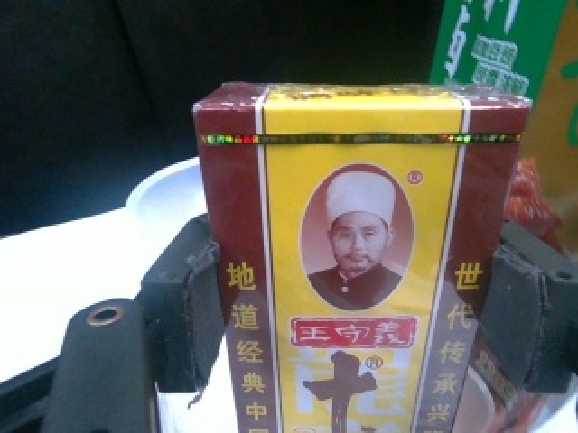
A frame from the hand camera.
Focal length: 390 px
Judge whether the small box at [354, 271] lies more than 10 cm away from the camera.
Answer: nope
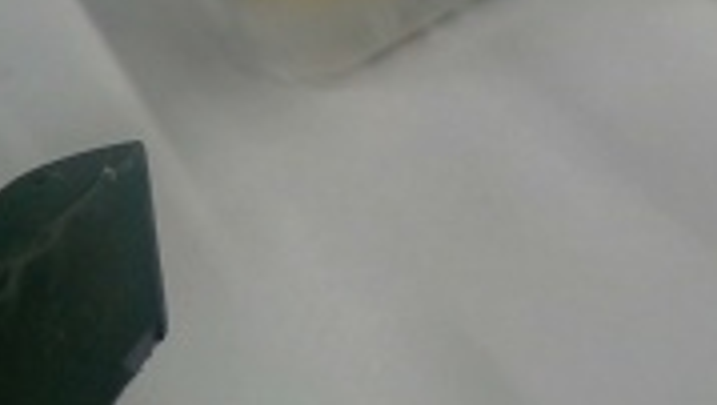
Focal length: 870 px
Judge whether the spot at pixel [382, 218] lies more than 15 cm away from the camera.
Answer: yep
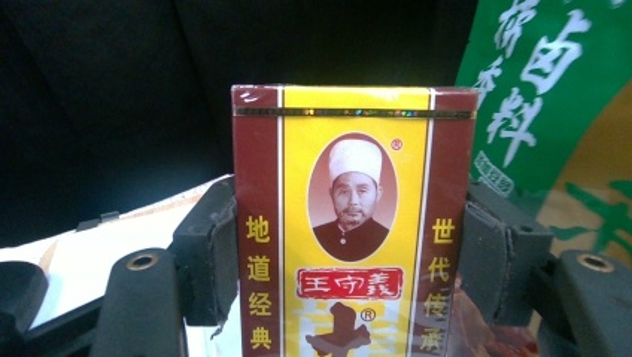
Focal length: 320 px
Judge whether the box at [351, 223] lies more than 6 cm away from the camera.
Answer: yep
